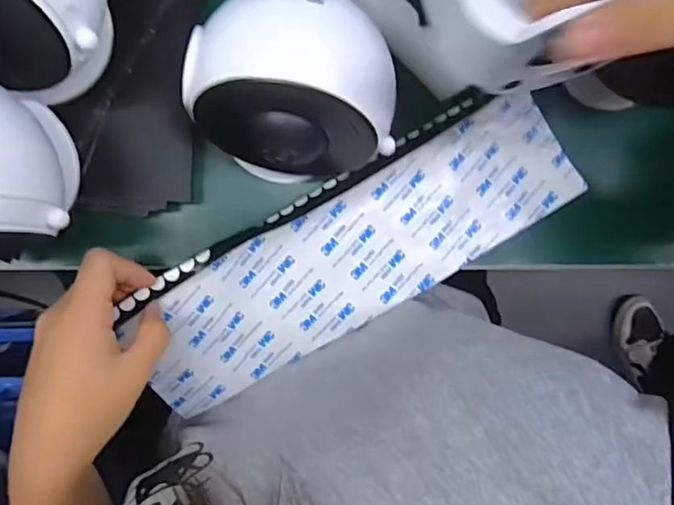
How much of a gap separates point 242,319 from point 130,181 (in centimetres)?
11.5

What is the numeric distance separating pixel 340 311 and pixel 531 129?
187mm

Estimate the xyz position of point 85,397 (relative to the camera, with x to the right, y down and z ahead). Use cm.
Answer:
(-12.9, 7.4, 28.3)

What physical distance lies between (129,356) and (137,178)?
0.362ft

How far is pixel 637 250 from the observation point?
572 millimetres

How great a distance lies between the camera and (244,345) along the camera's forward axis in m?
0.386

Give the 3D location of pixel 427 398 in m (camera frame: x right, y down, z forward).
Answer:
(0.043, 0.070, 0.266)

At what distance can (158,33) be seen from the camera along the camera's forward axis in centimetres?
32.7

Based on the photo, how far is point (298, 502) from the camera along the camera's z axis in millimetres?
249

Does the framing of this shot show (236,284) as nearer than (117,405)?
No

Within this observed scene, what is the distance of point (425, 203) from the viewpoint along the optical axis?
0.386 m

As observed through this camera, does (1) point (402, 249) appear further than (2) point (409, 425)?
Yes

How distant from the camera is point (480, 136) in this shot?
0.388 m

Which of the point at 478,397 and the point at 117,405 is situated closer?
the point at 478,397

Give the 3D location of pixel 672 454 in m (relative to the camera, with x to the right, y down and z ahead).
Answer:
(0.134, 0.081, 0.222)

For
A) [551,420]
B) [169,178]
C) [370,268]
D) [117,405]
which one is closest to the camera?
[551,420]

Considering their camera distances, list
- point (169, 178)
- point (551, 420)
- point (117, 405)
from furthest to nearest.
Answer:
point (169, 178), point (117, 405), point (551, 420)

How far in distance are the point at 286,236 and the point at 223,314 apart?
67mm

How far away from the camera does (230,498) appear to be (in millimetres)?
262

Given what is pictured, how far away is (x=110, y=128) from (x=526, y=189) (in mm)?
280

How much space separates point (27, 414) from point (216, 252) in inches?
5.20

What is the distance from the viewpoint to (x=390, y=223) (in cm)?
38.2

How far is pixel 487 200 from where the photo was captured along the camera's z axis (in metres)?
0.394
